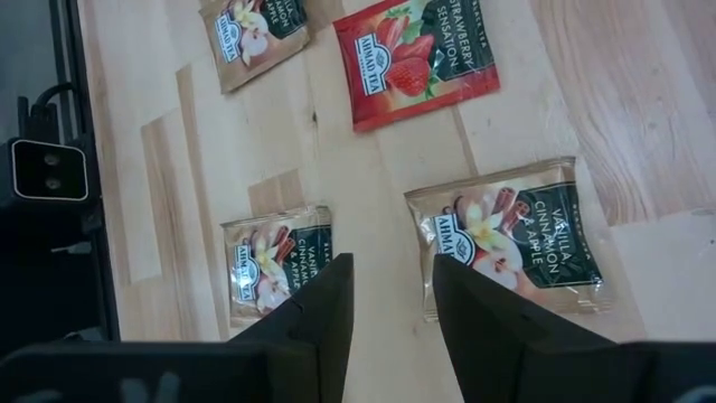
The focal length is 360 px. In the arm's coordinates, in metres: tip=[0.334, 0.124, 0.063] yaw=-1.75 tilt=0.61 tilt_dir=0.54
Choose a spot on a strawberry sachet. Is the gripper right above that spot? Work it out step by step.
Strawberry sachet: at (418, 61)
Spot straight below the gripper: (445, 254)
Gap right in the picture ≈ -0.010 m
Gap up in the picture ≈ 0.096 m
Picture right, in the arm's axes = (cos(yaw), sin(yaw)) = (cos(-1.75), sin(-1.75)) = (-0.178, -0.984)
Picture up, in the arm's axes = (-sin(yaw), cos(yaw)) = (0.984, -0.178)
Move = gap right × picture right + gap up × picture up = -0.010 × (-0.178, -0.984) + 0.096 × (0.984, -0.178) = (0.096, -0.007) m
Goal = tip + move = (0.334, 0.124) + (0.096, -0.007) = (0.430, 0.117) m
Distance to move = √(0.096² + (-0.007)²) = 0.096 m
Lined up (within 0.02 m)? 0.096 ≥ 0.02, so no
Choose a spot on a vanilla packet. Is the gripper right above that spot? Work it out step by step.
Vanilla packet: at (257, 31)
Spot straight below the gripper: (445, 254)
Gap right in the picture ≈ -0.112 m
Gap up in the picture ≈ 0.134 m
Picture right, in the arm's axes = (cos(yaw), sin(yaw)) = (cos(-1.75), sin(-1.75)) = (-0.178, -0.984)
Picture up, in the arm's axes = (-sin(yaw), cos(yaw)) = (0.984, -0.178)
Move = gap right × picture right + gap up × picture up = -0.112 × (-0.178, -0.984) + 0.134 × (0.984, -0.178) = (0.152, 0.086) m
Goal = tip + move = (0.334, 0.124) + (0.152, 0.086) = (0.486, 0.210) m
Distance to move = √(0.152² + 0.086²) = 0.175 m
Lined up (within 0.02 m)? 0.175 ≥ 0.02, so no
